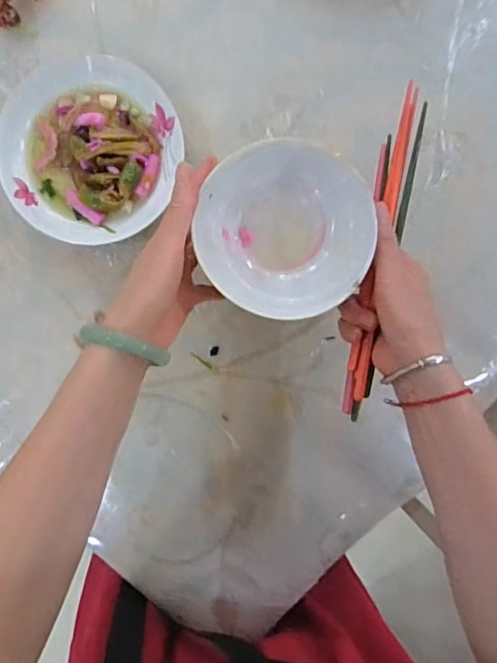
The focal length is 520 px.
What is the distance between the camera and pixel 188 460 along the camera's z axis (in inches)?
21.18

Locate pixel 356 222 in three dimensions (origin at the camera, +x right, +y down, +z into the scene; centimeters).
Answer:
(8.0, -8.4, 40.2)

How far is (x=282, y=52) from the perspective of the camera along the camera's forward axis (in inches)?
19.94

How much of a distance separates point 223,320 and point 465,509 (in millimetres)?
263

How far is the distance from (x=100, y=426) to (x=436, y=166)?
0.407 metres

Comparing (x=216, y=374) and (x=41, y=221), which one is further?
(x=216, y=374)

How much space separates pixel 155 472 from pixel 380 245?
31.0cm

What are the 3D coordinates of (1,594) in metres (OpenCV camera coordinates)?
(-0.142, 0.150, 0.297)

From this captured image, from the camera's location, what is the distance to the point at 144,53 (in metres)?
0.487

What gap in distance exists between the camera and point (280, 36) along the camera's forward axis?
0.505 meters

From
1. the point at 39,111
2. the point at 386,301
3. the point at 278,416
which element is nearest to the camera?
the point at 386,301

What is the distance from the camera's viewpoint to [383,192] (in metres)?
0.434

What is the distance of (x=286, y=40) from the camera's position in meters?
0.505

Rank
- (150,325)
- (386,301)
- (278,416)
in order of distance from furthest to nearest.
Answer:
1. (278,416)
2. (386,301)
3. (150,325)

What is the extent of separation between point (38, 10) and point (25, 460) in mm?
414

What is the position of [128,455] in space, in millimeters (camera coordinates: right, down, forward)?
(-123, 123, 524)

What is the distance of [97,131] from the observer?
46.9 centimetres

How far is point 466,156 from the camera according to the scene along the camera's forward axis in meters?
0.532

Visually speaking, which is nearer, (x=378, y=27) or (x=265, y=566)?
(x=378, y=27)

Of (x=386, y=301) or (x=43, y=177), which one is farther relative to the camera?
(x=43, y=177)

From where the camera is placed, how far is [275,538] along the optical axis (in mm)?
560

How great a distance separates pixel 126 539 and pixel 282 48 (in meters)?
0.514

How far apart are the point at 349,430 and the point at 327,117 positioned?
312 millimetres
